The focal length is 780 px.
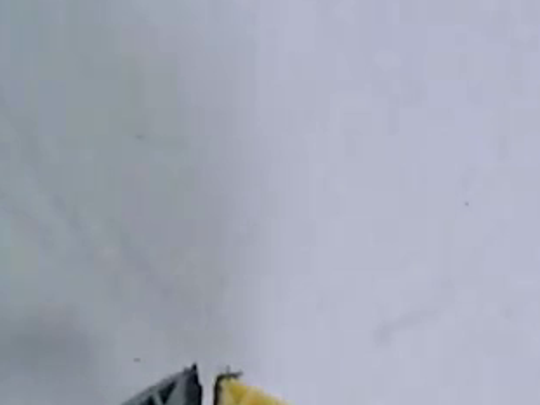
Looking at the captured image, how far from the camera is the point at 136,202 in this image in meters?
0.149

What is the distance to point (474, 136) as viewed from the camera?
0.163m

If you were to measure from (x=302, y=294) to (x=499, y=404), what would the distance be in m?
0.046

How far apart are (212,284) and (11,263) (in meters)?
0.037

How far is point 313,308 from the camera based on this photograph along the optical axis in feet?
0.498

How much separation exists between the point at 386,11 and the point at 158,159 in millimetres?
56

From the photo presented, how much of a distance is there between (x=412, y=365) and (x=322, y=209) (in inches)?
1.41

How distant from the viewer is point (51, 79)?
150mm

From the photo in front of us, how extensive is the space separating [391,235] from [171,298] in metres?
0.046

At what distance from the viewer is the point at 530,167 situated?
164 millimetres

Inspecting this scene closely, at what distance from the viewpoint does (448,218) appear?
160 mm

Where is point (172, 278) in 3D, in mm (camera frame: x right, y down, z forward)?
(-19, 15, 148)

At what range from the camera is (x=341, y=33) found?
0.532 feet

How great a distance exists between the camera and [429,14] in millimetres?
166

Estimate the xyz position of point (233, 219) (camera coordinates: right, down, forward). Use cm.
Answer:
(-0.7, 0.3, 15.2)

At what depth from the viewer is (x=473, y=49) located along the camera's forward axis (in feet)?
0.547

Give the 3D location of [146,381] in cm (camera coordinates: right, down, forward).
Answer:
(-2.3, 3.3, 14.4)

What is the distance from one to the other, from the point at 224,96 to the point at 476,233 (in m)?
0.058
